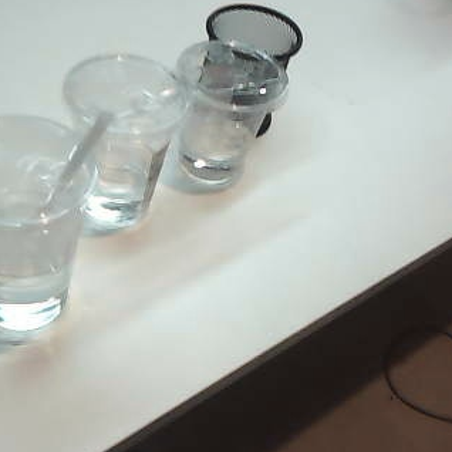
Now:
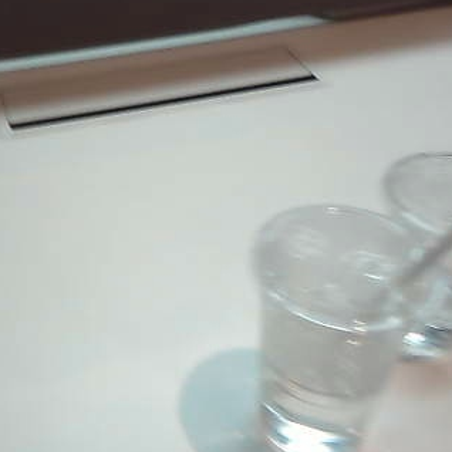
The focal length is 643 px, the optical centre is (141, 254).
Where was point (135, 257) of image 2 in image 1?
out of view
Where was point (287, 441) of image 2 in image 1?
[2, 319]
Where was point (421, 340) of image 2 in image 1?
[117, 215]
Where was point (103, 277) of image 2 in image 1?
out of view
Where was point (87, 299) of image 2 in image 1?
out of view
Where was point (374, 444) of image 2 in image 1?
[81, 307]
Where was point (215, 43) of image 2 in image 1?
out of view
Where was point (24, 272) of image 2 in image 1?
out of view
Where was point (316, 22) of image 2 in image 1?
out of view
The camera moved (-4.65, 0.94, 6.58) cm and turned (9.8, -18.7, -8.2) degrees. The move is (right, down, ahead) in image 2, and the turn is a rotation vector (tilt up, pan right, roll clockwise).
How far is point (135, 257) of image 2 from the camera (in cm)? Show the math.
In image 1: out of view, so can't triangulate
Depth ≈ 56.3 cm
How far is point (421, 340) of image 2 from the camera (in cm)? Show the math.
In image 1: (117, 215)
Lens distortion: small
Corrected for the turn = (117, 215) rotated by (-9.8, 18.7, 8.2) degrees = (330, 339)
Shift in x = 330 - 421 = -91 px
Pixels from centre = 330 - 141 = 189 px
Depth = (focal length * move right - pixels from centre * move ahead) / shift = (643 * (-4.65) - 189 * 6.58) / (-91) = (-2989.95 - 1243.62) / (-91) = -4233.57 / (-91) = 46.5 cm
